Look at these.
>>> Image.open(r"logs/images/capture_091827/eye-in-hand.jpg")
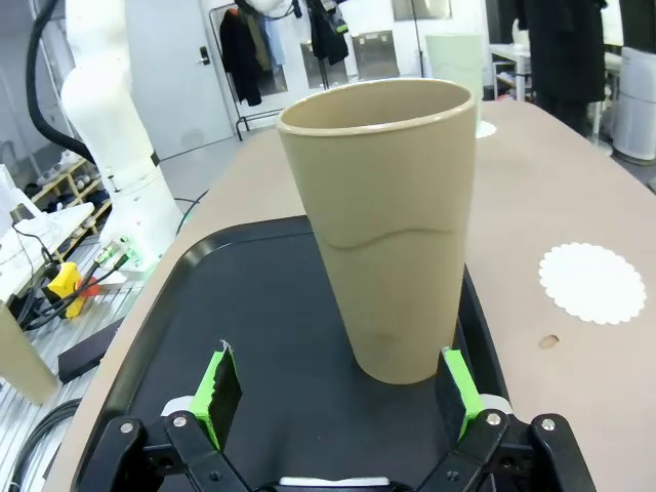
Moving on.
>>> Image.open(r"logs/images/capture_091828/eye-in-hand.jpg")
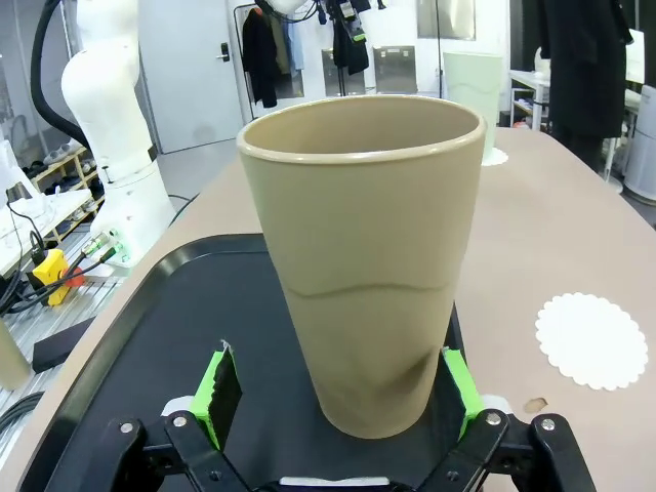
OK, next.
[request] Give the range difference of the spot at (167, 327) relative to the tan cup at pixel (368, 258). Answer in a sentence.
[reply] Along the viewing axis, the spot at (167, 327) lies beyond the tan cup at pixel (368, 258) by 16.0 centimeters.
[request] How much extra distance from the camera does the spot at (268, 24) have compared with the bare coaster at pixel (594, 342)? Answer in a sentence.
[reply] The additional distance from the camera to the spot at (268, 24), beyond the bare coaster at pixel (594, 342), is 284.0 centimeters.
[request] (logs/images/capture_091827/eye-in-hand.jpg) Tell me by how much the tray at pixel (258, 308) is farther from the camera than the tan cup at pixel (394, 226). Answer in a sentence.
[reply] Seen from the camera, the tray at pixel (258, 308) lies further off than the tan cup at pixel (394, 226) by about 14.8 centimeters.
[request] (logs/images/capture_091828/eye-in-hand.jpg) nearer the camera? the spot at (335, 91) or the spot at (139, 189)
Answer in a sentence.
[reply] Checking the spot at (335, 91) against the spot at (139, 189), the one with less depth is the spot at (139, 189).
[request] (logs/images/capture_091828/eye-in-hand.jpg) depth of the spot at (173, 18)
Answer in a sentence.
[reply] The spot at (173, 18) has a depth from the camera of 310.6 centimeters.
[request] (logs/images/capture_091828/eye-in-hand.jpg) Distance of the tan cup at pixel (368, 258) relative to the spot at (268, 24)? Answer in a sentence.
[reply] The spot at (268, 24) and the tan cup at pixel (368, 258) sit about 373.7 centimeters from each other.
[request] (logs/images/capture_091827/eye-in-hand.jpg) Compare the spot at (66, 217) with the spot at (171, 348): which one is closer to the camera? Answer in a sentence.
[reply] Measured from the camera, the closer of the spot at (66, 217) and the spot at (171, 348) is the spot at (171, 348).
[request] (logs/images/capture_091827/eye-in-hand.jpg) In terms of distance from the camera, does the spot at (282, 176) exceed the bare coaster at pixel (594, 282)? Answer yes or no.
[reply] yes
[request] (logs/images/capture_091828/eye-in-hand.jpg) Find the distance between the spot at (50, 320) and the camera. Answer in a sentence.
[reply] The distance between the camera and the spot at (50, 320) comes out to 52.0 centimeters.
